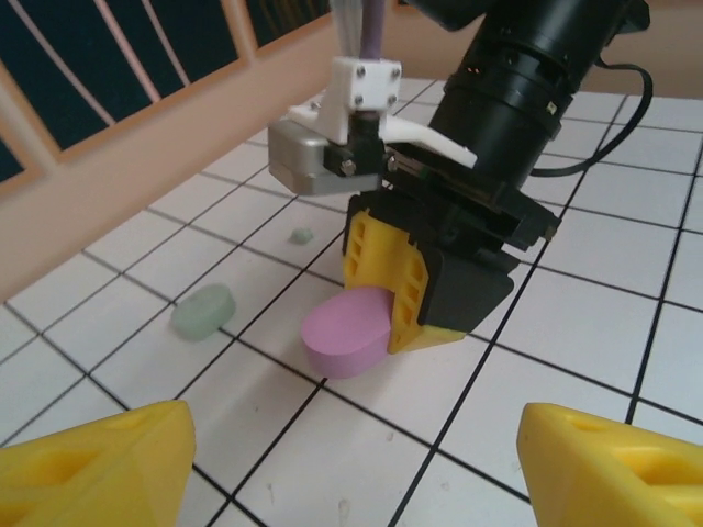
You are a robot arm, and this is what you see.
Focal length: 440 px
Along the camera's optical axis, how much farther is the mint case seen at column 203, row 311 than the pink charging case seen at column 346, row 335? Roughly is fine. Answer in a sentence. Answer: The front-to-back separation from the pink charging case seen at column 346, row 335 back to the mint case seen at column 203, row 311 is 18 cm.
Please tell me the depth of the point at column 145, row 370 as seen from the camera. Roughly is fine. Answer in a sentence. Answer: Measured from the camera, the point at column 145, row 370 is 39 cm away.
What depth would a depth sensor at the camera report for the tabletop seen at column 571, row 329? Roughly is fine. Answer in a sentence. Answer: The z-distance from the camera to the tabletop seen at column 571, row 329 is 34 cm.
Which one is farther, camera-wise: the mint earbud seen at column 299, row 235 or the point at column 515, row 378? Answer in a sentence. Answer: Comparing how far the mint earbud seen at column 299, row 235 and the point at column 515, row 378 are from the camera, the farther is the mint earbud seen at column 299, row 235.
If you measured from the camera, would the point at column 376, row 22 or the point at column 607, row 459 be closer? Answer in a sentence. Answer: In this photo, of the point at column 376, row 22 and the point at column 607, row 459, the one closer to the camera is the point at column 607, row 459.
